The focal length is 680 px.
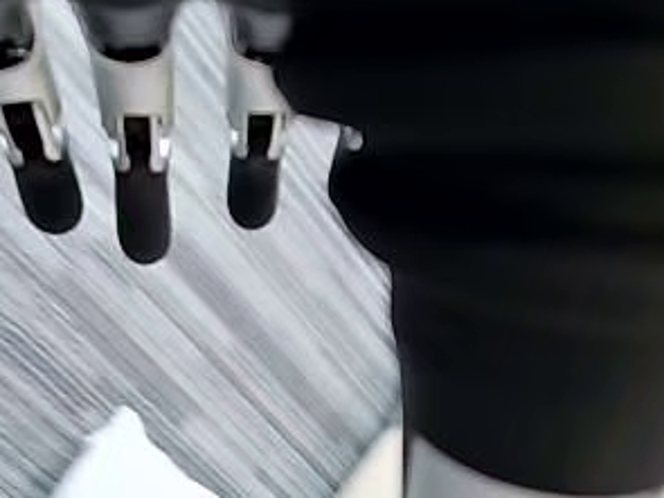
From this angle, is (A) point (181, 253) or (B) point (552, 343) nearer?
(B) point (552, 343)

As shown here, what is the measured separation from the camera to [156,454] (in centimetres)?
60.9

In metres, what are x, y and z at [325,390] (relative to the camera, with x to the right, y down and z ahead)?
(-0.007, 0.173, 0.828)

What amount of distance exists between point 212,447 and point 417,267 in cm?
69.4

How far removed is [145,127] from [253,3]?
0.10m

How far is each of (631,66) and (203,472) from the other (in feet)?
2.32

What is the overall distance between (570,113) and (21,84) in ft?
0.40

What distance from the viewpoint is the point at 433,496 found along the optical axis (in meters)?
0.07

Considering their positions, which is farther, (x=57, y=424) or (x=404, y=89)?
(x=57, y=424)

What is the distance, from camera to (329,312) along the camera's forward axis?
2.791 feet

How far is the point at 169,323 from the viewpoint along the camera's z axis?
2.283 feet

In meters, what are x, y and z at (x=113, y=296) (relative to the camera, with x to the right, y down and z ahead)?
(-0.217, 0.045, 0.659)

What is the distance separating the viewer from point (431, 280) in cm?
5.9

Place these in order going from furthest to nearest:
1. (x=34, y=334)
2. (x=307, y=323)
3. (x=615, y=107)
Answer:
(x=307, y=323) > (x=34, y=334) > (x=615, y=107)

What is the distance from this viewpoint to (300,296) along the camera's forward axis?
821 mm

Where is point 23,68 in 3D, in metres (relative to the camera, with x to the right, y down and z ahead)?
(-0.062, -0.036, 0.136)

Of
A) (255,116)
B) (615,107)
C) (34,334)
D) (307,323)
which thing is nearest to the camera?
(615,107)

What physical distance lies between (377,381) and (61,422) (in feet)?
1.41

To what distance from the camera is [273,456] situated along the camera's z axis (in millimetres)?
760

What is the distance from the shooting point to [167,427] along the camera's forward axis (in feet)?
2.21

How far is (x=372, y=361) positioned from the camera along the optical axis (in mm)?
892

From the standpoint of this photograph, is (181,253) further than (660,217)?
Yes
